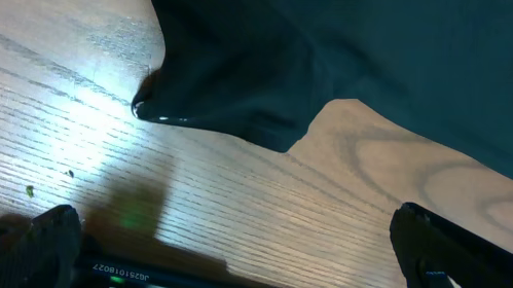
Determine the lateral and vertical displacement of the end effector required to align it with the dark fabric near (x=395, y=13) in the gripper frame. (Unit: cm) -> Right 13.1 cm, then up 1.8 cm
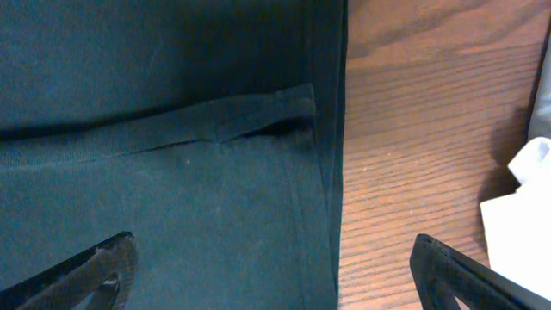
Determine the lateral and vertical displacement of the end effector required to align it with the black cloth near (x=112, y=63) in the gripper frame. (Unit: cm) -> Left 8.0 cm, then up 5.5 cm
